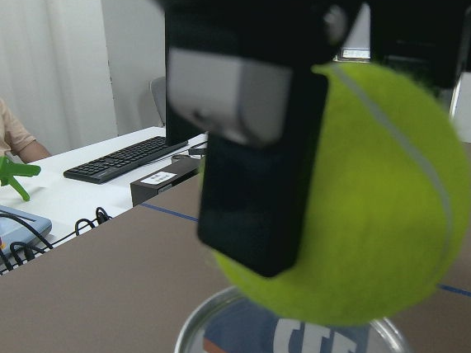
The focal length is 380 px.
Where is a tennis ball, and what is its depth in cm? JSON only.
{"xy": [389, 205], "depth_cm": 9.2}
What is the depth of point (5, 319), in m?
0.430
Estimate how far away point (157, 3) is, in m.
0.067
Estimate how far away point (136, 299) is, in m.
0.465
